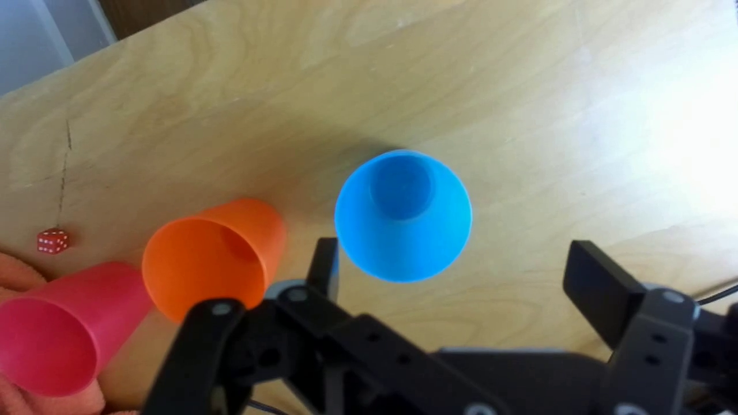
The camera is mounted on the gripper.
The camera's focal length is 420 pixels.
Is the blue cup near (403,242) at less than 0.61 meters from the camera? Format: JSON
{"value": true}
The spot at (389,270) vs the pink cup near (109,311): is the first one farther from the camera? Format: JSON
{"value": false}
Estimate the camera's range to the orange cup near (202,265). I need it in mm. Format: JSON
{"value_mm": 297}
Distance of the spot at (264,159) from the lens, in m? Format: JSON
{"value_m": 0.319}
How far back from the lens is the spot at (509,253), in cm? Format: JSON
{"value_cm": 32.7}
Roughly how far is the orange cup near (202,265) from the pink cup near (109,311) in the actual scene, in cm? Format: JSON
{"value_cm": 7.0}
